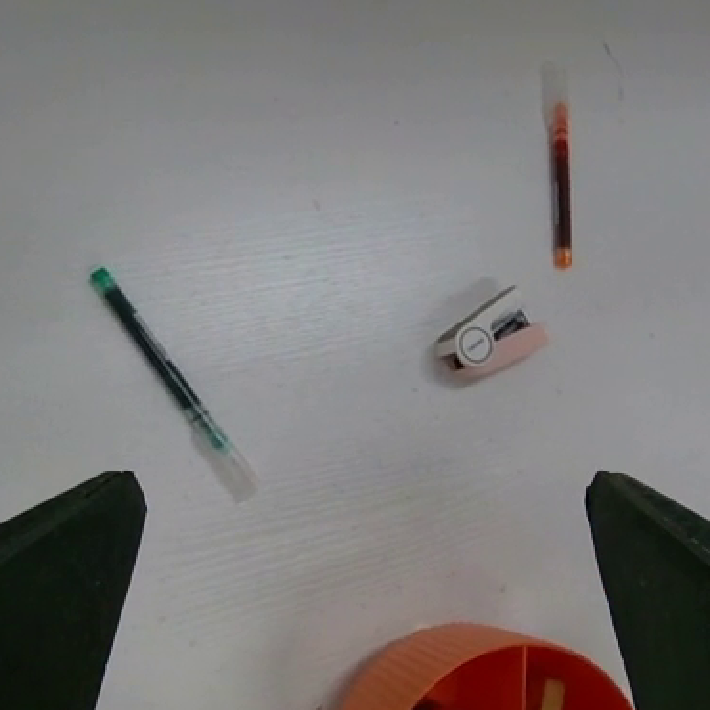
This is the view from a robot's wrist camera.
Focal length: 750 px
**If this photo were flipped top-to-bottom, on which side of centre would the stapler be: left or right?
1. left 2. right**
2. right

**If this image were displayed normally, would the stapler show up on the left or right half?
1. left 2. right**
2. right

